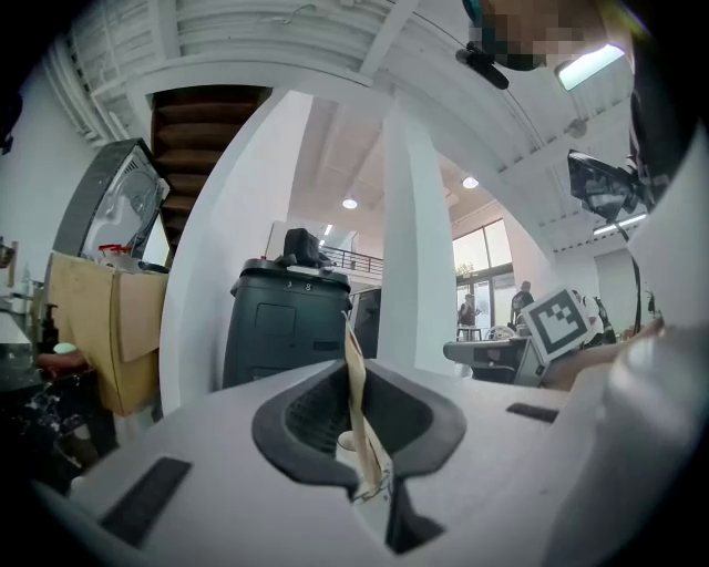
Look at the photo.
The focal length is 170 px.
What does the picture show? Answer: A fisheye view from a gripper holding a thin tan item in a white-walled indoor space, with a large dark container, cardboard and people in the background.
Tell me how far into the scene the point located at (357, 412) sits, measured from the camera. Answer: 95mm
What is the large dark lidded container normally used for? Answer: Storing or transporting things
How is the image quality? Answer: Wide-angle distortion with dark corners
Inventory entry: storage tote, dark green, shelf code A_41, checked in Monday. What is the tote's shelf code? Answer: The tote's shelf code is A_41.
